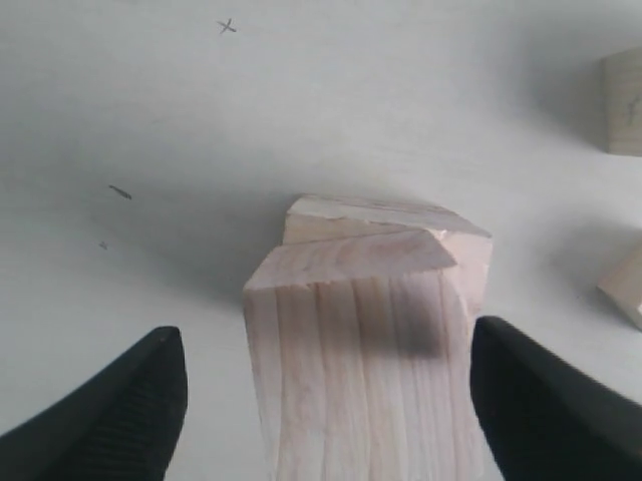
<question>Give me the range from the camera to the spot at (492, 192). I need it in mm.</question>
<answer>261 mm.</answer>
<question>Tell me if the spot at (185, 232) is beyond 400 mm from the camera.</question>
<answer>No.</answer>
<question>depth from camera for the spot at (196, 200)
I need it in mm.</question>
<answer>270 mm.</answer>
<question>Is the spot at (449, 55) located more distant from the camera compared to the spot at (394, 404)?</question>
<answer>Yes.</answer>
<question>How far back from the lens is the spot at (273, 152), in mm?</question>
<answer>264 mm.</answer>
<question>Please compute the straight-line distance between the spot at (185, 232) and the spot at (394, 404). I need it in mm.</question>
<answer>175 mm.</answer>
